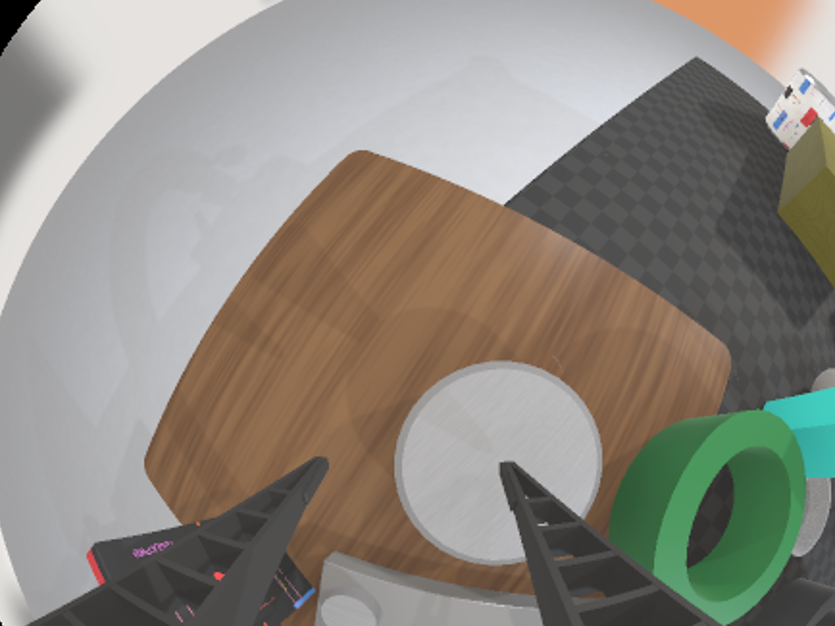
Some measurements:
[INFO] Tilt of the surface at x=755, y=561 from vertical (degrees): 1°
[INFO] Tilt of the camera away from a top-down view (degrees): 22°
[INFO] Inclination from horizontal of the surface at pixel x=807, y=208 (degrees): 90°
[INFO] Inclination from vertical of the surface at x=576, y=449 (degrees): 90°
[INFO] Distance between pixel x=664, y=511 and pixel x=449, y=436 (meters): 0.092 m
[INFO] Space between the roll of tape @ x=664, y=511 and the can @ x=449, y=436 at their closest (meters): 0.025 m
